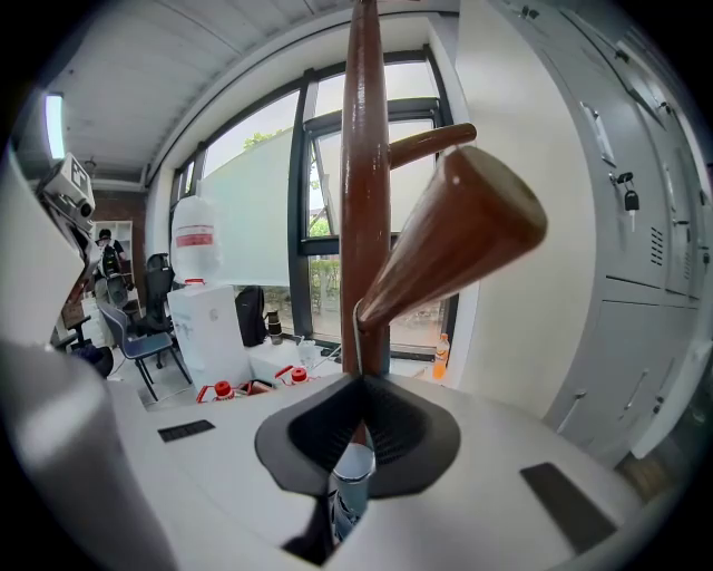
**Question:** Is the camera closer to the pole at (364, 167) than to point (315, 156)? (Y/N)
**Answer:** Y

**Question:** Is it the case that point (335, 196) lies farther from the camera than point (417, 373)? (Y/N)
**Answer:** Y

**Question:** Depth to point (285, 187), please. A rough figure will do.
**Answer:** 43 in

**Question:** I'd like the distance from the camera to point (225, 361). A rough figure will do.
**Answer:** 32 in

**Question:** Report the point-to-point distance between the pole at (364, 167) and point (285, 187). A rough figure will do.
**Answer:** 52 in

